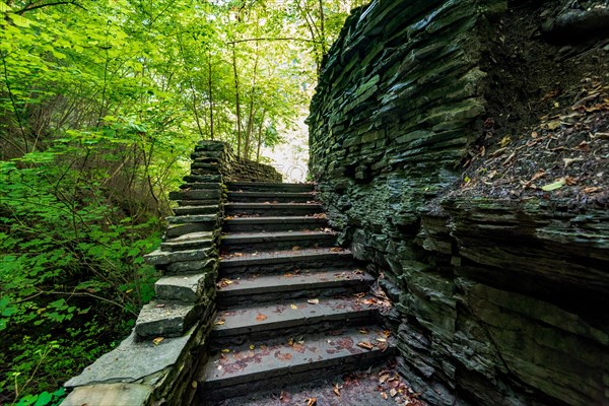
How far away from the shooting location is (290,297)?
271 cm

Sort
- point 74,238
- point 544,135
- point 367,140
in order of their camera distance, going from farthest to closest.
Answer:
point 74,238
point 367,140
point 544,135

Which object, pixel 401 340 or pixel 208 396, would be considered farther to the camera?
pixel 401 340

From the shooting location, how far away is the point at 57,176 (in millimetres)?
3857

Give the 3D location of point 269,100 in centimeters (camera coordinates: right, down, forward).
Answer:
(-120, -349, 777)

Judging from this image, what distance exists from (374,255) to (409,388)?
1.32 meters

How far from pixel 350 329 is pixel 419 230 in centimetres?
135

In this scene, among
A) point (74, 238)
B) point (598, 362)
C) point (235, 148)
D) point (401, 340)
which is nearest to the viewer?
point (598, 362)

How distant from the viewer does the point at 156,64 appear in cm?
425

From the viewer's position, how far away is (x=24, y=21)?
2.14 metres

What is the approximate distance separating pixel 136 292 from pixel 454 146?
471 centimetres

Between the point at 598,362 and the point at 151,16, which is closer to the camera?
the point at 598,362

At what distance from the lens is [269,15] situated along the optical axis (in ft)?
22.5

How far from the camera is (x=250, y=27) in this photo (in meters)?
7.01

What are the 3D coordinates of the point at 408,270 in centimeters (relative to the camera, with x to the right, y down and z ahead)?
(99, 64, 215)

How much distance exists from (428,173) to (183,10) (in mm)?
4870

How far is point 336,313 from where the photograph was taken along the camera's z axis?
2.47 metres

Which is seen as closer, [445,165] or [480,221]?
[480,221]

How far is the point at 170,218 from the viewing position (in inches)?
112

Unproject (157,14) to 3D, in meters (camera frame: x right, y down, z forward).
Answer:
(-2.42, -3.11, 3.75)

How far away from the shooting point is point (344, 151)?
3.48 m

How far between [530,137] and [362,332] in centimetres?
225

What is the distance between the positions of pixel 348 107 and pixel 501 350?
2970 millimetres
